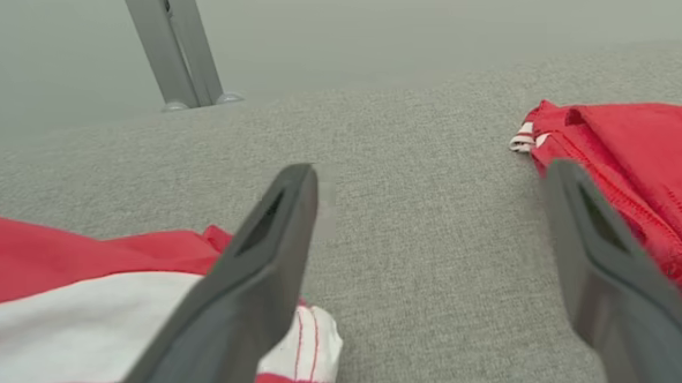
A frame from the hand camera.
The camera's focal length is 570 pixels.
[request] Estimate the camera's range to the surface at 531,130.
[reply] 299 millimetres
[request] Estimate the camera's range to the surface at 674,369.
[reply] 65 millimetres
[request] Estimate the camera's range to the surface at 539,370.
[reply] 207 millimetres
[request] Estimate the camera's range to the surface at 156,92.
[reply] 739 millimetres
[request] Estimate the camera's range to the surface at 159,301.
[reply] 194 millimetres
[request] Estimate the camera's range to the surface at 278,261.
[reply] 89 millimetres
